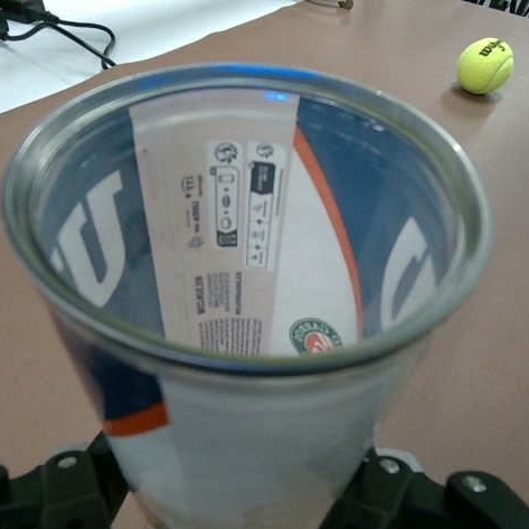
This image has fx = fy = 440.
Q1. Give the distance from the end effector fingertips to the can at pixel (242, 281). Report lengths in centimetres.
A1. The can at pixel (242, 281) is 6.2 cm away.

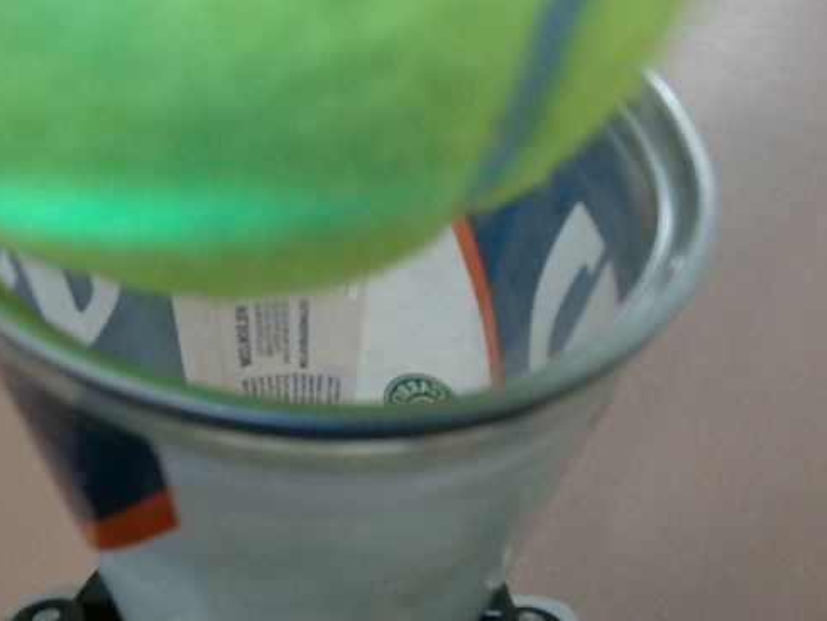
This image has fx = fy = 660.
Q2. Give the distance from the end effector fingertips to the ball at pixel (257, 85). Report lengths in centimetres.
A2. The ball at pixel (257, 85) is 11.9 cm away.

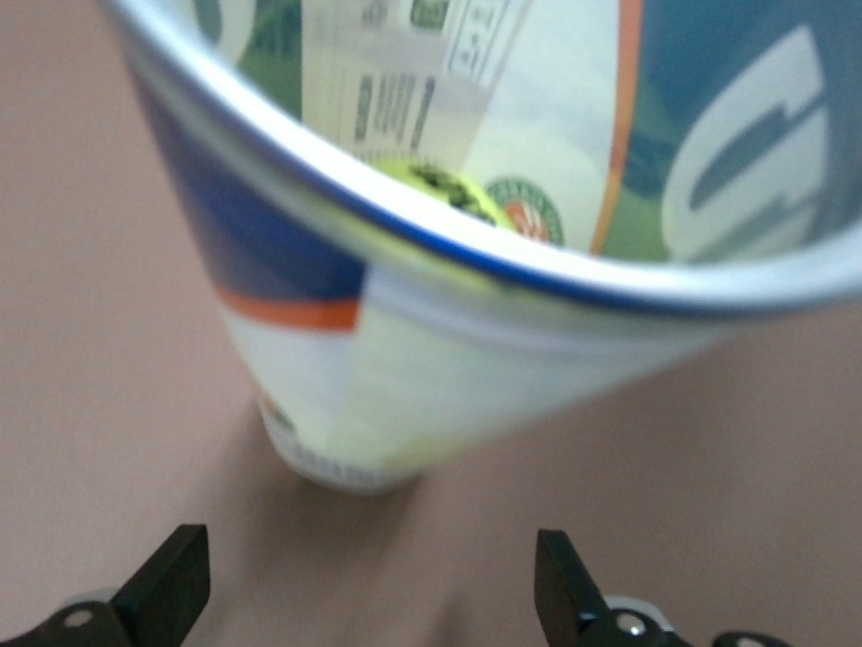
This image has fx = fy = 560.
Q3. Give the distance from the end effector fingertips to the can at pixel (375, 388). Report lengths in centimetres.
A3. The can at pixel (375, 388) is 10.1 cm away.

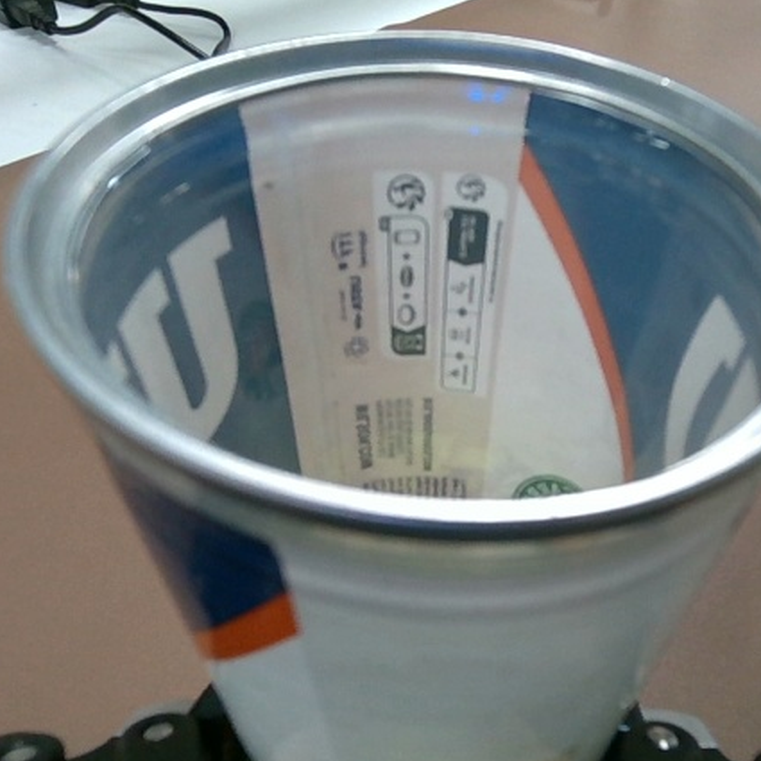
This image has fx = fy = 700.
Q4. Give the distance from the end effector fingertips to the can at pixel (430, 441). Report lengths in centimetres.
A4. The can at pixel (430, 441) is 6.0 cm away.

